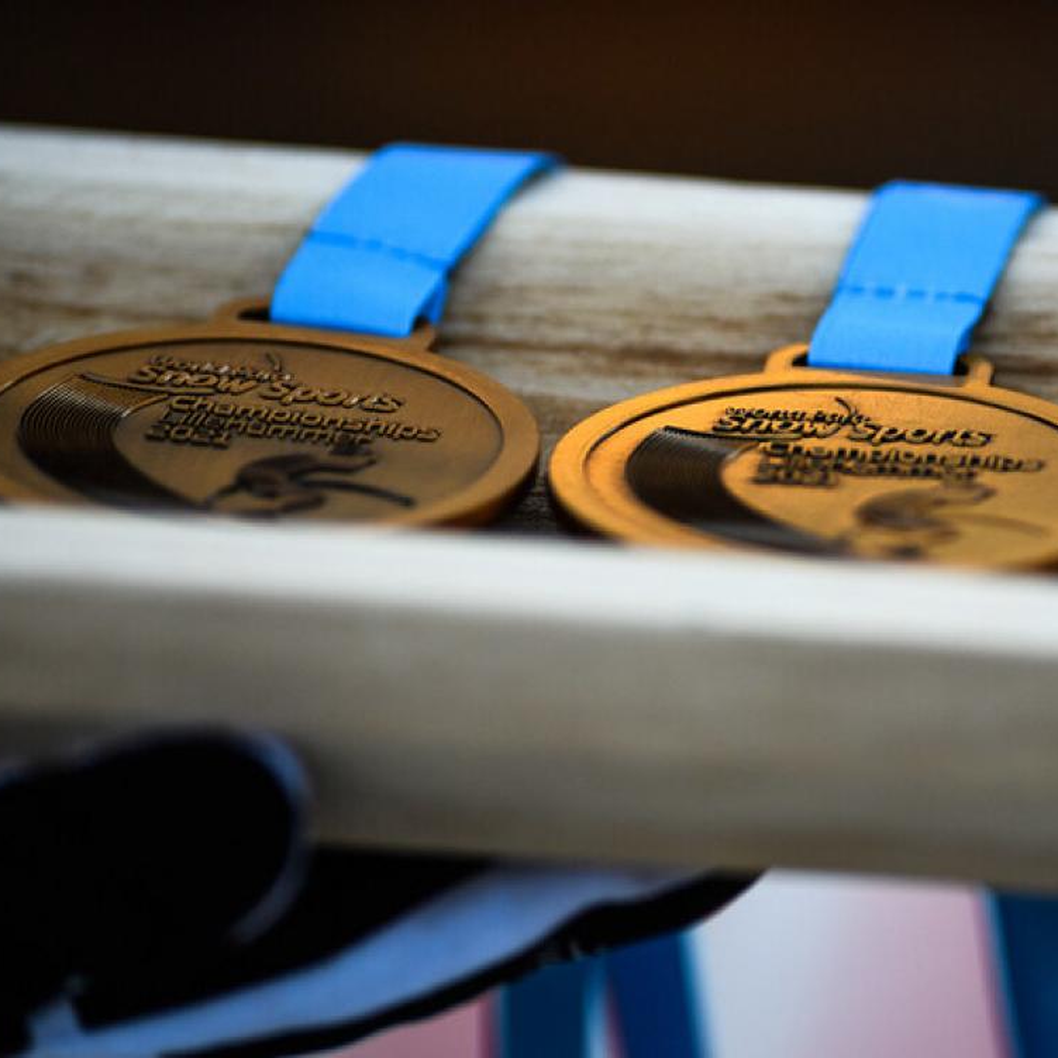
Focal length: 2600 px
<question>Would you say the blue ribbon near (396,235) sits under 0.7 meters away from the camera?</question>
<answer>Yes</answer>
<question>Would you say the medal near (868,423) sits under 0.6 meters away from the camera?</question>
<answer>Yes</answer>
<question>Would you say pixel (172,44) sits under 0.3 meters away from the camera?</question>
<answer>No</answer>
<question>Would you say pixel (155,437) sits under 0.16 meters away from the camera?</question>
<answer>No</answer>
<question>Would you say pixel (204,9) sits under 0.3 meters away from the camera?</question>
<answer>No</answer>
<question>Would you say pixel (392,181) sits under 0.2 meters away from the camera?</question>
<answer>No</answer>
